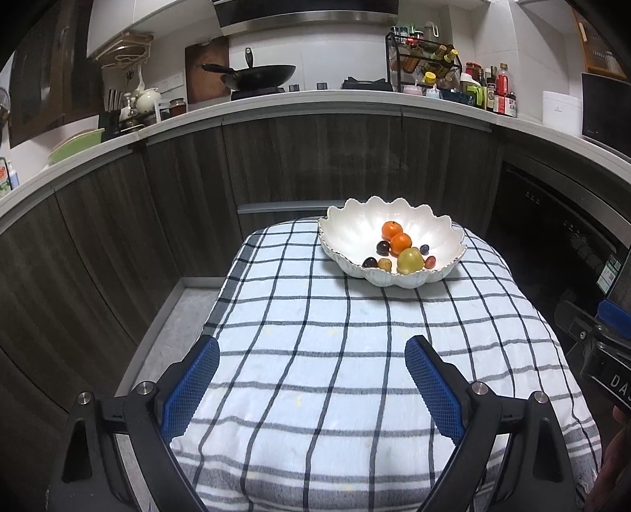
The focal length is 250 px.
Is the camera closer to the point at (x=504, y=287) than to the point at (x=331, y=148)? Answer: yes
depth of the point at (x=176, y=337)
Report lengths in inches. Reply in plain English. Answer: Seen from the camera, the point at (x=176, y=337) lies at a depth of 35.0 in.
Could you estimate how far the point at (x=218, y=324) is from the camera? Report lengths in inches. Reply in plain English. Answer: Looking through the camera, the point at (x=218, y=324) is about 13.3 in away.
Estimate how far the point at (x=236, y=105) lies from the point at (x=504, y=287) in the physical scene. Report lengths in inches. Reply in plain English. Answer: Measured in 3D, the distance from the point at (x=504, y=287) to the point at (x=236, y=105) is 33.2 in.
